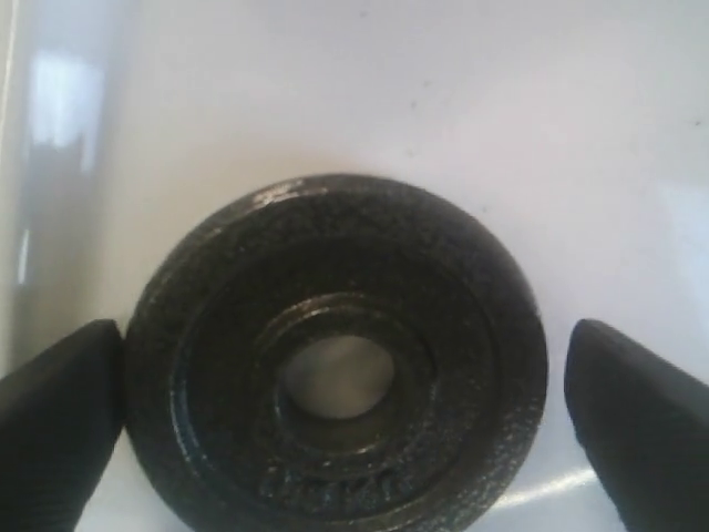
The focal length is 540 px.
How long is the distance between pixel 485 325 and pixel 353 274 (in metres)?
0.03

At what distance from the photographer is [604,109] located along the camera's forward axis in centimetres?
12.0

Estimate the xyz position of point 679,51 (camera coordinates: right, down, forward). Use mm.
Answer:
(71, -41, 120)

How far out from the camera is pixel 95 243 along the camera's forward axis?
0.11 m

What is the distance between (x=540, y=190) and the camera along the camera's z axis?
4.78 inches

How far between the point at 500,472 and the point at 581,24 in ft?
0.31

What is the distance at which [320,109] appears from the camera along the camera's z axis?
114mm

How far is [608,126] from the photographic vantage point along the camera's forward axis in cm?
12.1

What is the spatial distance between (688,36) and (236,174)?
0.336ft

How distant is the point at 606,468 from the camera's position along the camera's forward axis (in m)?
0.09

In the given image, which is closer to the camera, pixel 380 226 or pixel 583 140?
pixel 380 226

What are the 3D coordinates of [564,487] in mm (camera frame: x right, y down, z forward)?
(51, 60, 134)

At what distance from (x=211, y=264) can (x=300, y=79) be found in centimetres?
4.3

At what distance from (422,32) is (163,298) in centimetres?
7.4

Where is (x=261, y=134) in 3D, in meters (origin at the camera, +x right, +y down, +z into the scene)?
(-0.019, -0.022, 0.114)

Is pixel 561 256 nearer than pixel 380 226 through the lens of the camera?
No

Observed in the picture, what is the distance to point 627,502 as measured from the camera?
0.09 meters

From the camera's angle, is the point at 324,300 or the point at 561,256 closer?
the point at 324,300

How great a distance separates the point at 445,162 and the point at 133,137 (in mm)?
65

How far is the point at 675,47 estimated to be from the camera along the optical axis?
12.0 cm

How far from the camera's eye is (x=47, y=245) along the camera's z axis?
0.11m
